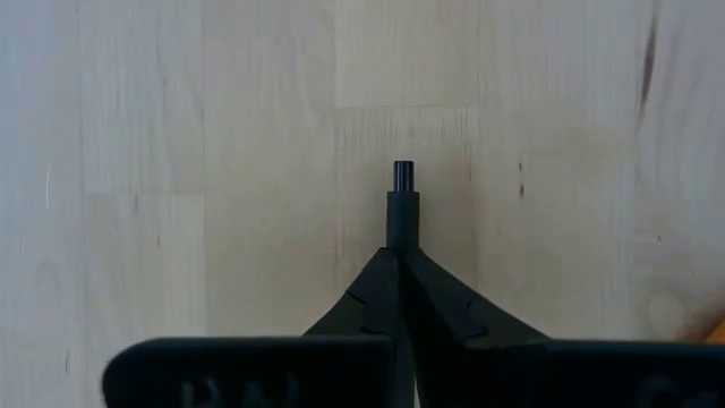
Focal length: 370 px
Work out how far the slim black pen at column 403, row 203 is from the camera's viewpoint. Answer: About 110 mm.
